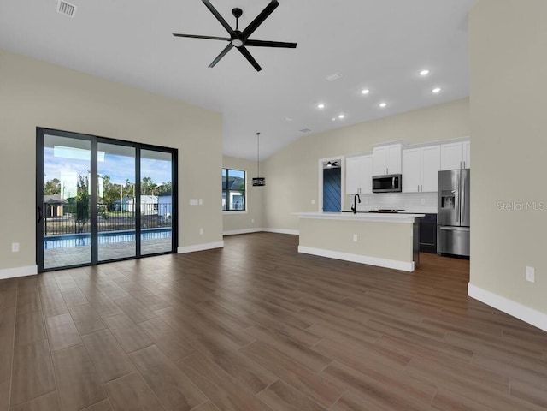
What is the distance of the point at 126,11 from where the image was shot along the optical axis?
3.03 m

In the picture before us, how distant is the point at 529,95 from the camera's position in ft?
7.66

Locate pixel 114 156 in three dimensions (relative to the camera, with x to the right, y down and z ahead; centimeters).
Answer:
(-306, -95, 477)

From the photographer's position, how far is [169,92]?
5.12m

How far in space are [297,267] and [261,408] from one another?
2.99 m

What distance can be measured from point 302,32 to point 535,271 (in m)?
3.81

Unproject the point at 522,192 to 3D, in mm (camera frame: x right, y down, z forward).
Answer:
(2401, -128, 2381)

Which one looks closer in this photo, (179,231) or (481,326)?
(481,326)

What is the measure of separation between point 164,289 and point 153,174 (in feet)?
9.81

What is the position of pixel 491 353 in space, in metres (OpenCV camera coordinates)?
(1.58, 1.07, 1.80)

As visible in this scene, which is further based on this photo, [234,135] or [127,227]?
[234,135]

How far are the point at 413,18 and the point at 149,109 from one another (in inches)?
188

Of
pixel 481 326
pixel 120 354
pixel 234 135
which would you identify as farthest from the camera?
pixel 234 135

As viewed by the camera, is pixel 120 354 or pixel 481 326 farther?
pixel 481 326

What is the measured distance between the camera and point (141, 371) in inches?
63.3

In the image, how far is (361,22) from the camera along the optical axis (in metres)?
3.28

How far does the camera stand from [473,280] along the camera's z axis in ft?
9.50

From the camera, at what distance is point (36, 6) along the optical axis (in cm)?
292

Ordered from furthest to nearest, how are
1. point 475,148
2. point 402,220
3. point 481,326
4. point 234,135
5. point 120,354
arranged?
1. point 234,135
2. point 402,220
3. point 475,148
4. point 481,326
5. point 120,354

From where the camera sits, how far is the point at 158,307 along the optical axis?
2598 mm

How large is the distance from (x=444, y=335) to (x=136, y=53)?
5224mm

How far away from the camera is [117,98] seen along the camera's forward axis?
467 cm

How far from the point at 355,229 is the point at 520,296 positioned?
8.01 ft
